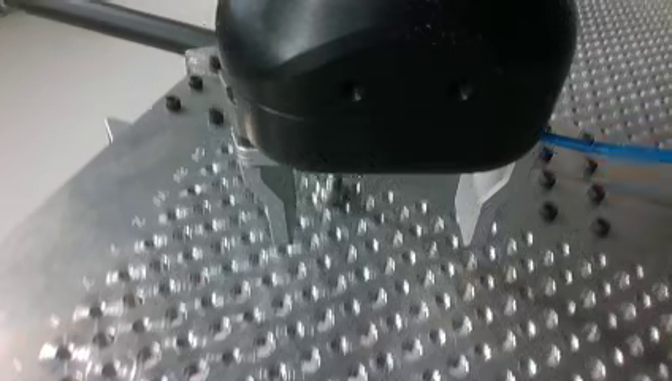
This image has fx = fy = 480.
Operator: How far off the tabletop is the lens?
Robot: 184 mm
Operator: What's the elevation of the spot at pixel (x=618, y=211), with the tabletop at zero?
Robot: 0 mm
